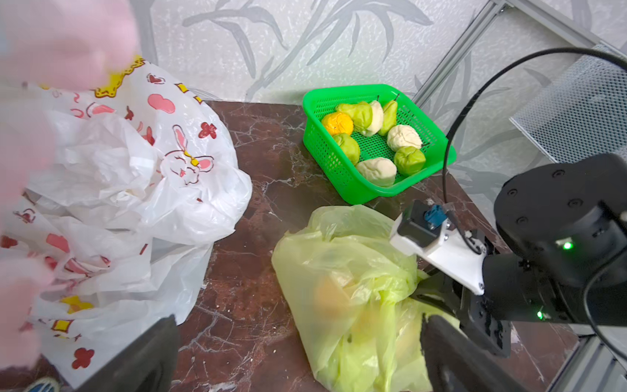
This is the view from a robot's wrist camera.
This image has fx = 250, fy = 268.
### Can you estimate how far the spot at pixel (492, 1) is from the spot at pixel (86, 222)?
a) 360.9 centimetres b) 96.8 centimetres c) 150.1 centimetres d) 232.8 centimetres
b

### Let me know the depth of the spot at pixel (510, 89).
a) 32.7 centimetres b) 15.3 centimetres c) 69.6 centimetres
c

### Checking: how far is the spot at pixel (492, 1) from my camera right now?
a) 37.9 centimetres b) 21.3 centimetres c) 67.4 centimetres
c

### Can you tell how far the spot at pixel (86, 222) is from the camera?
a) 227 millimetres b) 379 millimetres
a

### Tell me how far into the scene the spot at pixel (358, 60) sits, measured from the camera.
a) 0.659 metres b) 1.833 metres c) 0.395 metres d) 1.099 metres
a

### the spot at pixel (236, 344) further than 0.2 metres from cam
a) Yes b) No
a

